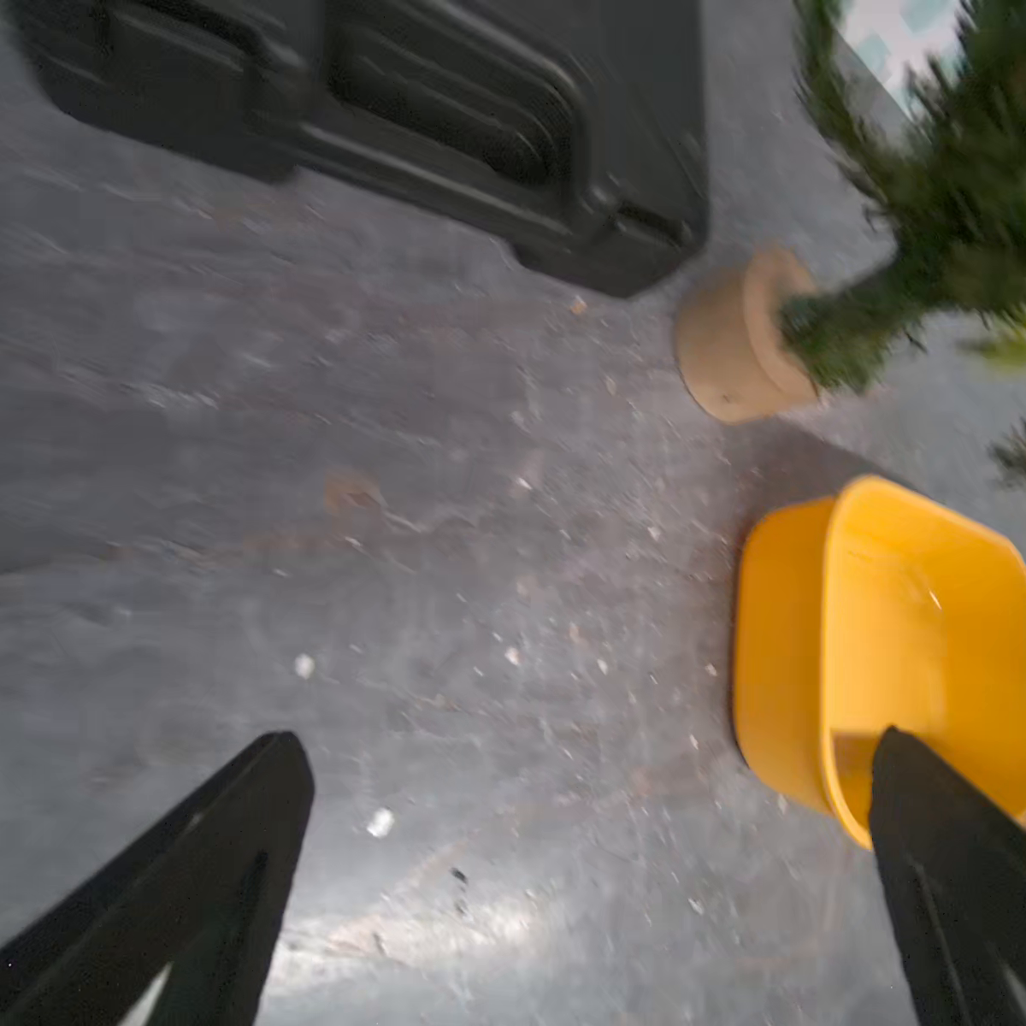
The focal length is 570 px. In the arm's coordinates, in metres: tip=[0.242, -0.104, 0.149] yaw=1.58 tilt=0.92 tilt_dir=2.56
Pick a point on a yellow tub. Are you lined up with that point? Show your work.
Yellow tub: at (887, 610)
Spot straight below the gripper: (350, 738)
Gap right in the picture ≈ 0.354 m
Gap up in the picture ≈ 0.055 m
Picture right, in the arm's axes = (cos(yaw), sin(yaw)) = (cos(1.58), sin(1.58)) = (-0.009, 1.000)
Picture up, in the arm's axes = (-sin(yaw), cos(yaw)) = (-1.000, -0.009)
Move = gap right * picture right + gap up * picture up = 0.354 * (-0.009, 1.000) + 0.055 * (-1.000, -0.009) = (-0.058, 0.354) m
New position = tip + move = (0.242, -0.104) + (-0.058, 0.354) = (0.184, 0.250) m
Length of the move = sqrt((-0.058)^2 + 0.354^2) = 0.359 m
Lined up (within 0.02 m)? 0.359 >= 0.02, so no
